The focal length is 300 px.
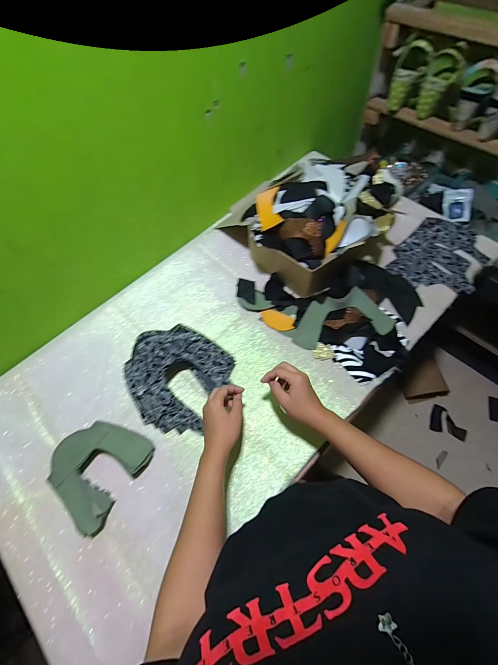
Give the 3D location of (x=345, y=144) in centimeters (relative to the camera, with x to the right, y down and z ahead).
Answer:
(33.0, -64.1, 101.0)

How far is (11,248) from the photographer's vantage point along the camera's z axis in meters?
0.53

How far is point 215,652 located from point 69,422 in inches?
21.96

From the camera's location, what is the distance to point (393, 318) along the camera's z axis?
0.67 metres

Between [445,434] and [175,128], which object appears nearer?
[175,128]

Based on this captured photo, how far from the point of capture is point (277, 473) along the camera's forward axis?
1.774ft

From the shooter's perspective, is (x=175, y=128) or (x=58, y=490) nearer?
(x=58, y=490)

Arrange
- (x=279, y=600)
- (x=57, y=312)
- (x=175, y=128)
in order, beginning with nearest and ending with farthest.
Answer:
1. (x=279, y=600)
2. (x=175, y=128)
3. (x=57, y=312)

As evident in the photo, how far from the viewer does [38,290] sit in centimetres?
61.9

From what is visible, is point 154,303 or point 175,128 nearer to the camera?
point 175,128

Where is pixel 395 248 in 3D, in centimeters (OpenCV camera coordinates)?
(37.5, -21.4, 76.0)

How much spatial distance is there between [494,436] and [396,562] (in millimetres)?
1404

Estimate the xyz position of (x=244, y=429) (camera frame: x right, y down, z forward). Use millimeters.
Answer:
(-10, 190, 583)

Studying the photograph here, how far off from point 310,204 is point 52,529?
31.46 inches

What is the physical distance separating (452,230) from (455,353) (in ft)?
2.92

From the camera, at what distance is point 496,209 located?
90.0 centimetres

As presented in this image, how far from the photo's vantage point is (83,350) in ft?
2.21

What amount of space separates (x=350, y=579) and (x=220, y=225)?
0.80m

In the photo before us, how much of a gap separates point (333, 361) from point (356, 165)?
1.561 ft

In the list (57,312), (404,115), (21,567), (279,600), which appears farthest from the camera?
(404,115)

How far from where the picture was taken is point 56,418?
0.61 metres

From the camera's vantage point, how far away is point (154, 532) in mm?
517

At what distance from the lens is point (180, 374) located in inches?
25.12
